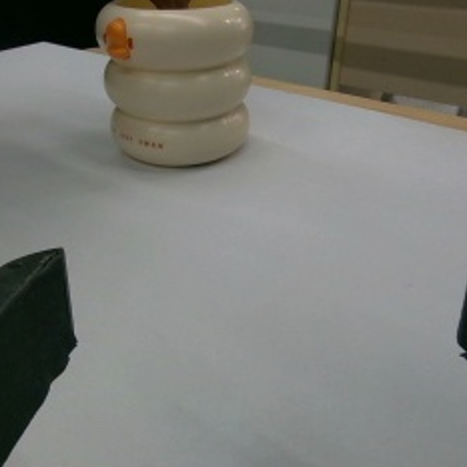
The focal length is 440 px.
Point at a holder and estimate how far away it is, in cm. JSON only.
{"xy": [175, 83], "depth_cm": 26.9}
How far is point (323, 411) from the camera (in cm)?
15.3
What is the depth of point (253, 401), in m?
0.156
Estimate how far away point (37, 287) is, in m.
0.077
